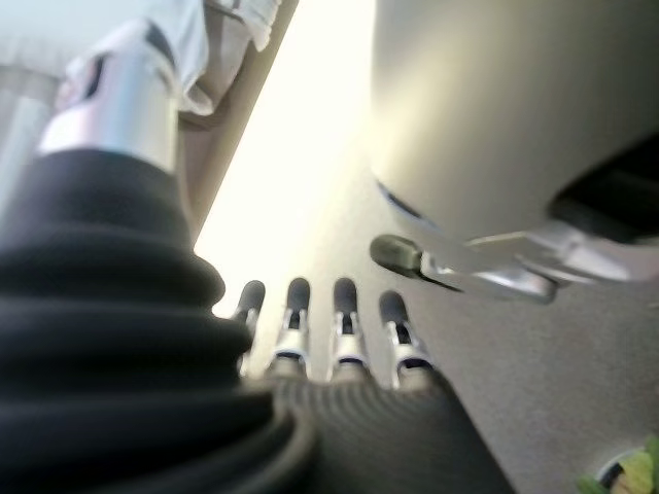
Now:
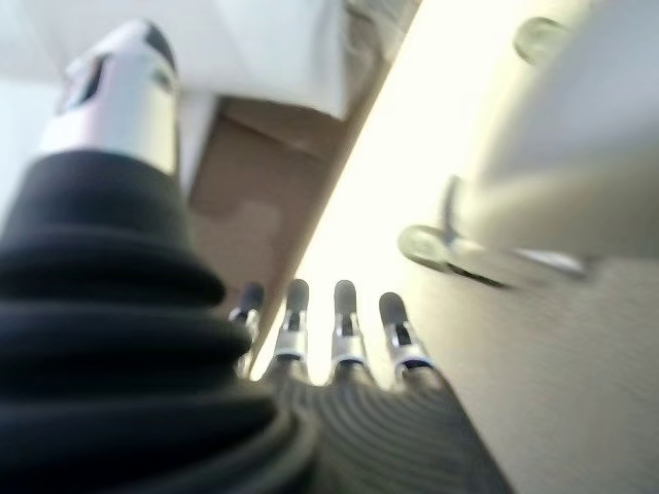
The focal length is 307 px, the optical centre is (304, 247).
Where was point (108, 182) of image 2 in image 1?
on the gripper
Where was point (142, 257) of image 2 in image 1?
on the gripper
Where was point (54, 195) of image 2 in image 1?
on the gripper
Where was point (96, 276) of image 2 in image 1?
on the gripper
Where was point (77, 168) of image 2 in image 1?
on the gripper
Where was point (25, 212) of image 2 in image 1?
on the gripper
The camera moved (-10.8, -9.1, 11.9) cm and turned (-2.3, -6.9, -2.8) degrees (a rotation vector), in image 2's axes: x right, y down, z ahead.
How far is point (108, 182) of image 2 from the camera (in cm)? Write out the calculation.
In image 1: it moves with the camera, so can't triangulate
Depth by eye ≈ 4.7 cm
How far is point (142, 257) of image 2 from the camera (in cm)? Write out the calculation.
In image 1: it moves with the camera, so can't triangulate
Depth by eye ≈ 4.8 cm
